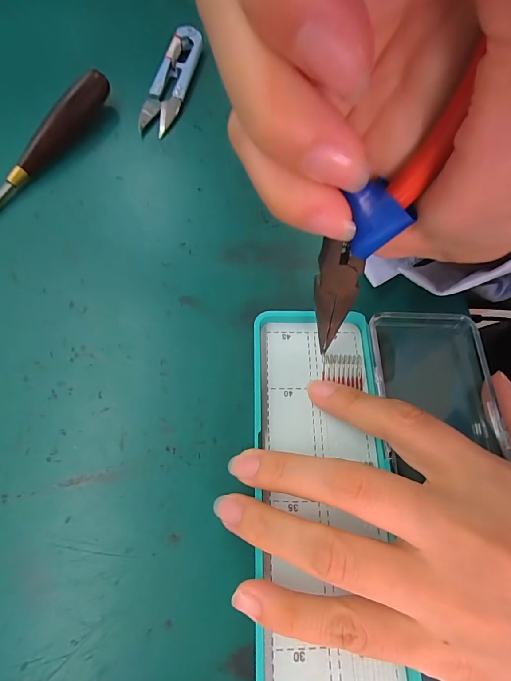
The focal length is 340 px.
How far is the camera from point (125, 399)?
6.16 inches

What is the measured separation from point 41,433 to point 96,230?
115mm

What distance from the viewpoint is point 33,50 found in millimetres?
383

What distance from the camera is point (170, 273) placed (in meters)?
0.193

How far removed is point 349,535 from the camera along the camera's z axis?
95mm

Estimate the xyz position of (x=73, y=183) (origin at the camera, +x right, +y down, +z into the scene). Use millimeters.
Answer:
(-102, -85, 223)

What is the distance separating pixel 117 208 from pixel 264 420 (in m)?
0.153

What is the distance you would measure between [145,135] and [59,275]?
4.50 inches

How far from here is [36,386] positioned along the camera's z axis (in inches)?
6.30

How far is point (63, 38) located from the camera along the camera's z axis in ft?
1.234

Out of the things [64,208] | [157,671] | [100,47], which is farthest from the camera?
[157,671]

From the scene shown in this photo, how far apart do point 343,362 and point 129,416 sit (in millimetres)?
99

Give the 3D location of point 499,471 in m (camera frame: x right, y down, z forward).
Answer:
(0.077, 0.042, 0.095)

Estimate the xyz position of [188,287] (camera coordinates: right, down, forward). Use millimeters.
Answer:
(-34, -24, 188)

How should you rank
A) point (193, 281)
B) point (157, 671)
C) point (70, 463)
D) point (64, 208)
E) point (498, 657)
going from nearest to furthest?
point (498, 657), point (70, 463), point (193, 281), point (64, 208), point (157, 671)

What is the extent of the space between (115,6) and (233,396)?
379 mm

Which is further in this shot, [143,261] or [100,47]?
[100,47]

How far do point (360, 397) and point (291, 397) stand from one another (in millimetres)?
32

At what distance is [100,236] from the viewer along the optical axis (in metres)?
0.207

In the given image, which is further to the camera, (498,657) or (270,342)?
(270,342)

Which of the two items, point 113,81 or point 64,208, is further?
point 113,81

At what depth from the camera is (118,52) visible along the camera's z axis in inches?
15.29

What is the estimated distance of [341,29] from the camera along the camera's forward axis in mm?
69
